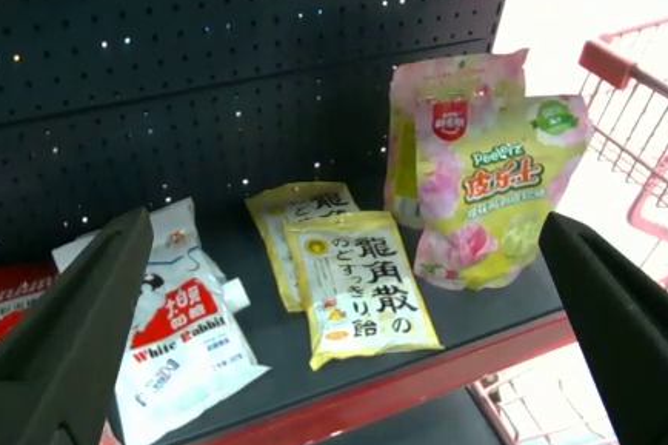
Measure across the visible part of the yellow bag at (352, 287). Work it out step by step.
True size ≈ 12.2 cm
Opposite edges: (302, 297), (412, 277)
Apparent size = √((412 - 302)² + (297 - 277)²) = 112 px
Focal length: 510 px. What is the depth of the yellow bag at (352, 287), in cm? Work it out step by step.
Distance = focal length × true size / apparent size = 510 × 12.2 / 112 = 55.6 cm
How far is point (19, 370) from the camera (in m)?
0.081
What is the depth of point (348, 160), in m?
0.676
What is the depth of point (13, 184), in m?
0.533
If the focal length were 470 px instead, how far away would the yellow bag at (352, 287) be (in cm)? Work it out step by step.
Distance = focal length × true size / apparent size = 470 × 12.2 / 112 = 51.2 cm
